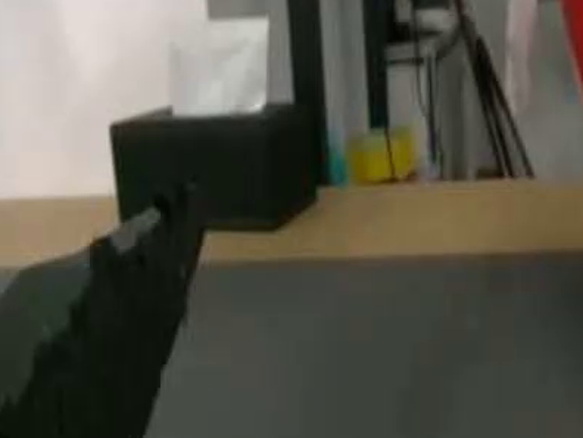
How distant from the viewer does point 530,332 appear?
51.5cm

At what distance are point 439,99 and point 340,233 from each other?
5.718ft

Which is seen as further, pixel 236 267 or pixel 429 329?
pixel 236 267

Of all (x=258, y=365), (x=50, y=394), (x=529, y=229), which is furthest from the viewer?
(x=529, y=229)

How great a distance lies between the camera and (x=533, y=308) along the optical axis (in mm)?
549

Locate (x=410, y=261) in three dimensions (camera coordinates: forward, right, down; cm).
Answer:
(68.1, 11.5, 3.1)

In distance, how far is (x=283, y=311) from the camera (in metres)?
0.616

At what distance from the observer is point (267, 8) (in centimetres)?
117.1

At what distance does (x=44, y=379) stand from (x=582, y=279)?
0.570m

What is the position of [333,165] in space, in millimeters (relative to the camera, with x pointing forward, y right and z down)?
(1204, 74, -67)

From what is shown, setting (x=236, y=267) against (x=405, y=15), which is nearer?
(x=236, y=267)

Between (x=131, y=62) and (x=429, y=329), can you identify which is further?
(x=131, y=62)

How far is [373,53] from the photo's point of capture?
5.229 feet

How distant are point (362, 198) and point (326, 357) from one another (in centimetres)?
38.2

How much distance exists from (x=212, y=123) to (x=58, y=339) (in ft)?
2.461

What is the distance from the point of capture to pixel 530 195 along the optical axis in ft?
2.679

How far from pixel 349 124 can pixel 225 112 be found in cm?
54.5

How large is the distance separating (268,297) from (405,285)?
0.120 metres

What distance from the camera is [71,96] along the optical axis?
1.088 meters

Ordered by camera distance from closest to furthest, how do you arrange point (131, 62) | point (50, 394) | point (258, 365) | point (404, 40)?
point (50, 394)
point (258, 365)
point (131, 62)
point (404, 40)

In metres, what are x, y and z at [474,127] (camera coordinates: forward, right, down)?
(3.220, 0.849, -0.319)

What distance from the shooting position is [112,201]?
106.2cm

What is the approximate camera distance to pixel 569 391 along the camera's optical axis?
1.438 ft
